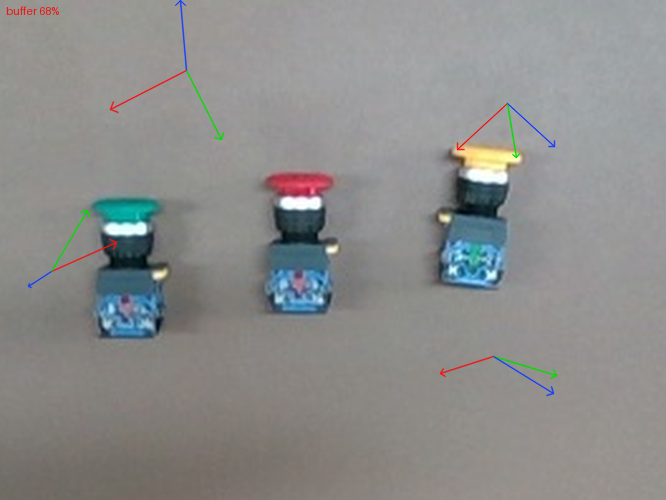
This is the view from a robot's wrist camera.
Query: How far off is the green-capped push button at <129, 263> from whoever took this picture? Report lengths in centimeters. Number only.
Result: 56.6
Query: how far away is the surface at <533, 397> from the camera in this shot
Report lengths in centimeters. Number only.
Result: 58.2
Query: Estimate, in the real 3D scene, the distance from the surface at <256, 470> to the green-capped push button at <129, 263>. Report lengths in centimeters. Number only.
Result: 14.6
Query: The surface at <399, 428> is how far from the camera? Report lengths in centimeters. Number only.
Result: 58.6
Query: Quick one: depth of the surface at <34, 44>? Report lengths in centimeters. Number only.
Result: 57.6
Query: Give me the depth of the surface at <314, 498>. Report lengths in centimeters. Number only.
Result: 59.2
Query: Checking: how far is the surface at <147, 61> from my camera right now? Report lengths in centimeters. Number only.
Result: 57.4
